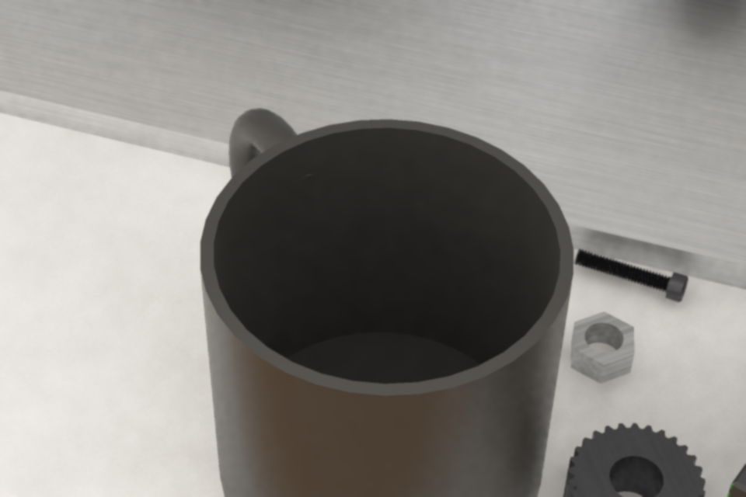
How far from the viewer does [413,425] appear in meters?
0.346

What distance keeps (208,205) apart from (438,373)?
0.303 ft

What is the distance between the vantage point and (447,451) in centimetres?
35.5

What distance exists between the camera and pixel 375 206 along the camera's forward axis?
1.347 ft

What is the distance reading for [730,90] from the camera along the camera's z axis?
50.7cm

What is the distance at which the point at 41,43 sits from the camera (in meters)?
0.517

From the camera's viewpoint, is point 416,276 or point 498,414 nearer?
point 498,414

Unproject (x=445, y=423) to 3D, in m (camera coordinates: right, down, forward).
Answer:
(0.015, 0.037, 0.348)

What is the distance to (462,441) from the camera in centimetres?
35.5

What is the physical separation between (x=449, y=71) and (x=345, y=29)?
3.8cm

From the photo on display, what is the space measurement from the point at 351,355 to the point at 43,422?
0.083m

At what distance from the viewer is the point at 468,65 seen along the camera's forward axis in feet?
1.683

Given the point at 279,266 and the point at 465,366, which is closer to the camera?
the point at 279,266

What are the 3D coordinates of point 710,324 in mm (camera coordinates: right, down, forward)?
(93, 21, 456)

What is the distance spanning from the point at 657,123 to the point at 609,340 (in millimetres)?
81

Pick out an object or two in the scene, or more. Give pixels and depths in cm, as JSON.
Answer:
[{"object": "nut", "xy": [604, 334], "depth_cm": 44.8}]

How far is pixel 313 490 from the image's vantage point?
0.368 meters

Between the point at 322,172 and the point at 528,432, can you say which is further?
the point at 322,172
